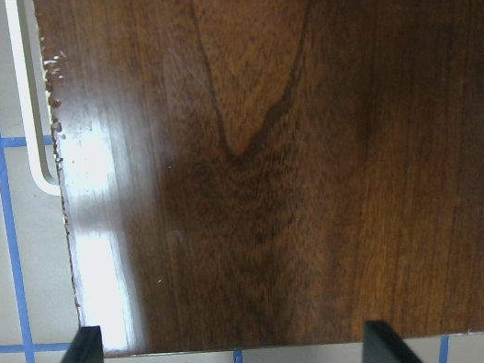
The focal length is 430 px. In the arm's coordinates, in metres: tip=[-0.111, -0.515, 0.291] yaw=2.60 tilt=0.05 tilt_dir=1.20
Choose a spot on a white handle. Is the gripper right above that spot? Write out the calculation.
White handle: pixel (43, 178)
Going straight down, the gripper lands at: (217, 255)
Offset right in the picture ~ -0.115 m
Offset up in the picture ~ 0.038 m
Picture right, in the arm's axes = (cos(yaw), sin(yaw)) = (cos(2.60), sin(2.60)) = (-0.857, 0.516)
Picture up, in the arm's axes = (-sin(yaw), cos(yaw)) = (-0.516, -0.857)
Move = offset right * picture right + offset up * picture up = -0.115 * (-0.857, 0.516) + 0.038 * (-0.516, -0.857) = (0.079, -0.092) m
New position = tip + move = (-0.111, -0.515) + (0.079, -0.092) = (-0.032, -0.607) m
Length of the move = sqrt(0.079**2 + (-0.092)**2) = 0.121 m
Lined up (within 0.02 m)? 0.121 >= 0.02, so no
